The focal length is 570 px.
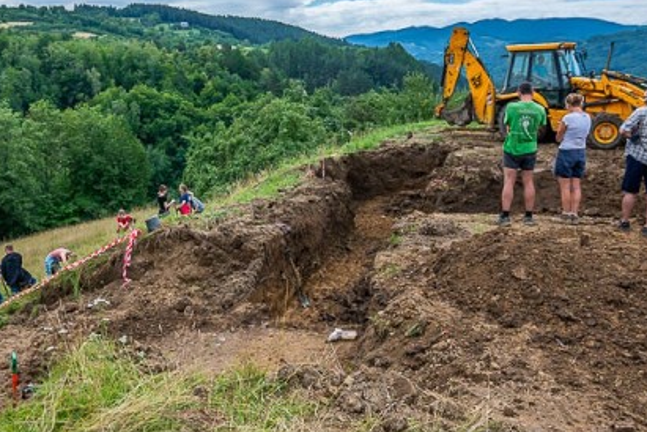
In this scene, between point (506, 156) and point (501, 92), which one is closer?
point (506, 156)

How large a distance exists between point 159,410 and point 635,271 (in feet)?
14.1

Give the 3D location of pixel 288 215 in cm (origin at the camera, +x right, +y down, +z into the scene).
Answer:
(-58, -3, 862)

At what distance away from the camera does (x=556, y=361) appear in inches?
180

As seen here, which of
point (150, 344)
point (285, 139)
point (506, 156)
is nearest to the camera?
point (150, 344)

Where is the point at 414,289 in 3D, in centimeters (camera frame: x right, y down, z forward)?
(84, 71, 590)

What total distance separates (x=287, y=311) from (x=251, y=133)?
27.4m

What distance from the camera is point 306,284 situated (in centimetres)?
812

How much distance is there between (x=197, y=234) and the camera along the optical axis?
717 cm

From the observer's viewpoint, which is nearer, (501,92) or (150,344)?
(150,344)

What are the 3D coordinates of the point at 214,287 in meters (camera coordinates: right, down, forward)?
(-1.28, 0.81, 6.47)

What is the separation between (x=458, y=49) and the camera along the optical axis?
51.6 ft

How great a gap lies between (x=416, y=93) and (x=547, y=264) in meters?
55.9

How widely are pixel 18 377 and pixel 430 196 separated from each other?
8.09 meters

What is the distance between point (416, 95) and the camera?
58.5m

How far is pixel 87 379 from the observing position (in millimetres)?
4211

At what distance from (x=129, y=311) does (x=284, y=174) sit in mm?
6536

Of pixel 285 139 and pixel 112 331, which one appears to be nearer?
pixel 112 331

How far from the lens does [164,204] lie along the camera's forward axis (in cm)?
1492

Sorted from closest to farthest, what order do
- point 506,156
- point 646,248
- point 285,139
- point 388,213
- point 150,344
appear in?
point 150,344 → point 646,248 → point 506,156 → point 388,213 → point 285,139

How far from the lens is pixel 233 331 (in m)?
5.71

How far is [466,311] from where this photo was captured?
5378mm

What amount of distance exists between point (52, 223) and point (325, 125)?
20739 millimetres
